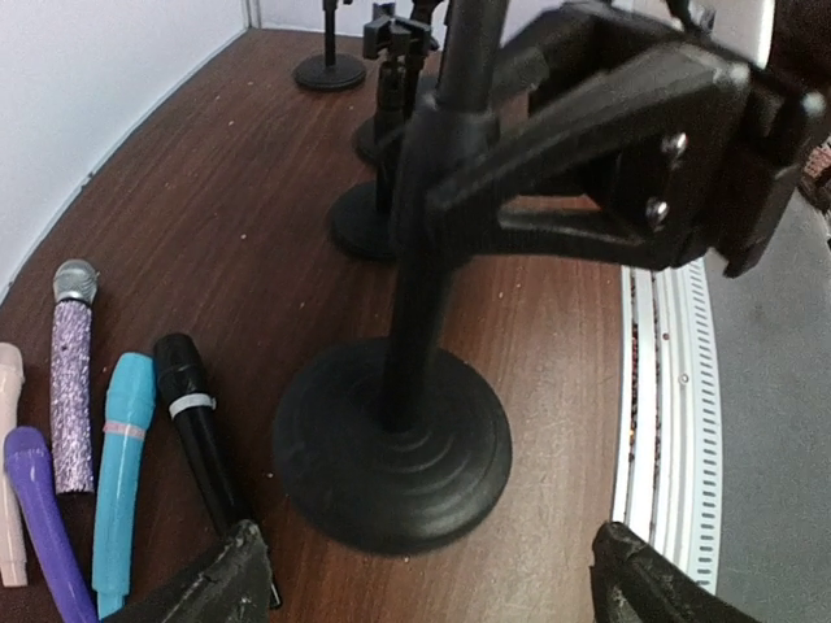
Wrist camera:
Input: Turned upside down by a half turn, would the image show the teal microphone located at x=131, y=395 in its right half?
Output: yes
Input: Suppose you tipped the photo onto its side so its top edge faced right. Which of the black microphone located at x=186, y=395 or the purple microphone located at x=75, y=278 would sit nearer the left edge?
Output: the black microphone
